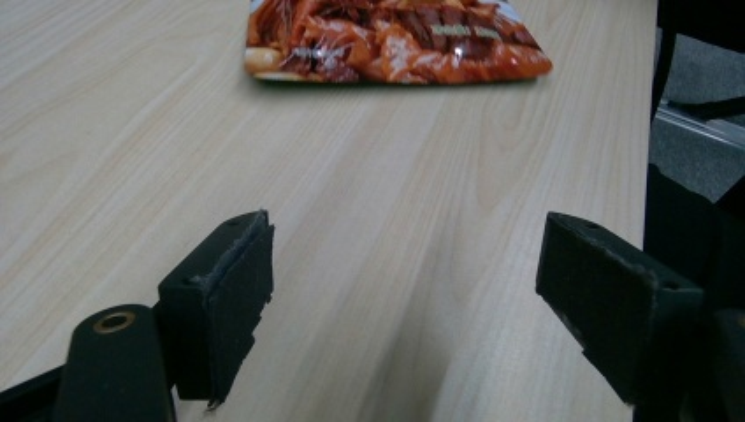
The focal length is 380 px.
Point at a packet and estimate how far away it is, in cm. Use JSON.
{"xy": [389, 41], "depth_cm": 19.4}
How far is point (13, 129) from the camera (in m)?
0.163
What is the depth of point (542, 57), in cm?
20.4
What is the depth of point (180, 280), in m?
0.065
